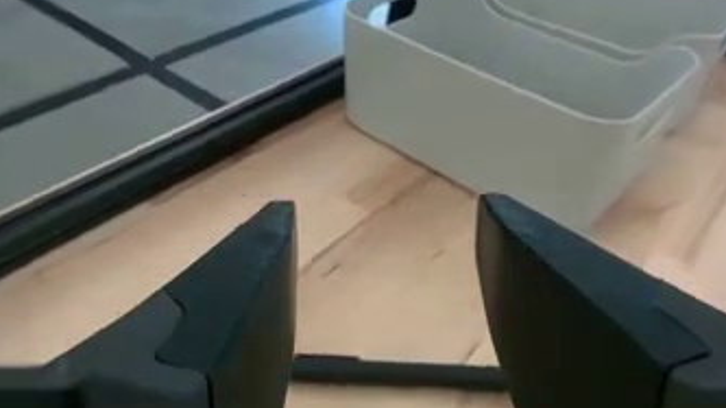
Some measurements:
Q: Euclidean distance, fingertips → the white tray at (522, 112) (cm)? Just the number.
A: 29.2
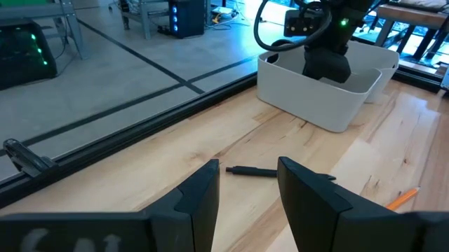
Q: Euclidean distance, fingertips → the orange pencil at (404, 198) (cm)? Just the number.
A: 28.3
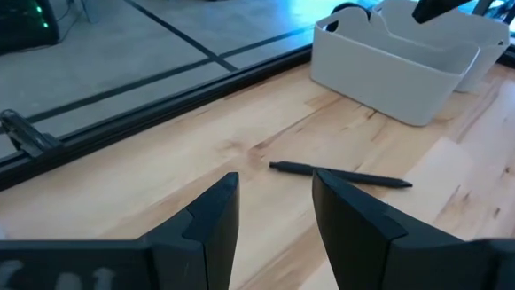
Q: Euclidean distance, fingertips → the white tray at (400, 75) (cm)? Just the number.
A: 30.0
